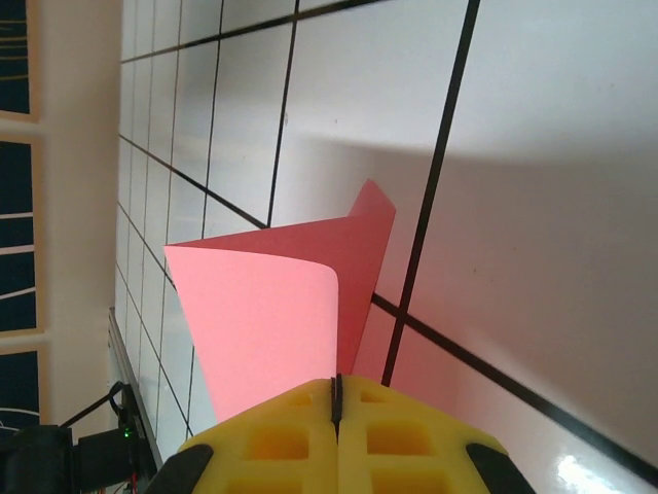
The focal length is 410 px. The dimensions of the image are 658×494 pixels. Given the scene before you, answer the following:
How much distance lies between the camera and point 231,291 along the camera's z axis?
12.9cm

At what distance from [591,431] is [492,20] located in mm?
101

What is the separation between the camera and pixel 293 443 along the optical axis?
0.072 m

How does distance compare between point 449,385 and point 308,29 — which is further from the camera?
point 308,29

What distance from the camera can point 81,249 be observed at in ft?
2.199

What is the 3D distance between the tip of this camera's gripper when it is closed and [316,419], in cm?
2.2

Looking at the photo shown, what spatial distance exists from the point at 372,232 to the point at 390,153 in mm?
27

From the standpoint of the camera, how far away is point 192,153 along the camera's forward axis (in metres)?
0.309

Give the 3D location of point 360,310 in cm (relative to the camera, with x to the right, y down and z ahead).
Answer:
(1.0, 1.8, 12.3)

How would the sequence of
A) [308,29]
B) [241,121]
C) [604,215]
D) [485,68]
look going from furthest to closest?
1. [241,121]
2. [308,29]
3. [485,68]
4. [604,215]

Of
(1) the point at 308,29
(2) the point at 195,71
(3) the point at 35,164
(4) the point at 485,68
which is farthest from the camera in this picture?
(3) the point at 35,164

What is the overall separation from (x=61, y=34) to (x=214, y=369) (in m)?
0.644

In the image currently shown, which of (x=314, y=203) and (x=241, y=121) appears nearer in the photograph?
(x=314, y=203)

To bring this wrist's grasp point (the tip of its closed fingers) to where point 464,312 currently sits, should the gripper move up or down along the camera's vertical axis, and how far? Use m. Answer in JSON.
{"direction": "up", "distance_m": 0.017}

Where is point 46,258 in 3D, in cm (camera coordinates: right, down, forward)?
(-45.7, 1.2, 65.2)

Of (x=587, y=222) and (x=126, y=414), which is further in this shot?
(x=126, y=414)

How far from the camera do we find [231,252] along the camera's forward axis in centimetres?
12.5

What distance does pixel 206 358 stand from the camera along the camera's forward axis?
0.489ft

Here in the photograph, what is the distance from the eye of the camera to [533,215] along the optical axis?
0.316ft

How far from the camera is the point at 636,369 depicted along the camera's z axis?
8.0cm

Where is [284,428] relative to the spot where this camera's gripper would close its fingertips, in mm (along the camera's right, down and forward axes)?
(-10, -3, -22)

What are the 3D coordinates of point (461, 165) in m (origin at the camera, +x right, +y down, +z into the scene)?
(0.037, -0.024, 0.113)

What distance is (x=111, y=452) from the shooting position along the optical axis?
0.468m

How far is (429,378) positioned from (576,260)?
0.185 feet

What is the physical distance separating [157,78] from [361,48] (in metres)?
0.325

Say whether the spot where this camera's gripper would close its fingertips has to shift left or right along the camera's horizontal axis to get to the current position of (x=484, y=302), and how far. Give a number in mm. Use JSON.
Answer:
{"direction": "right", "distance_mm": 39}

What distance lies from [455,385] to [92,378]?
818mm
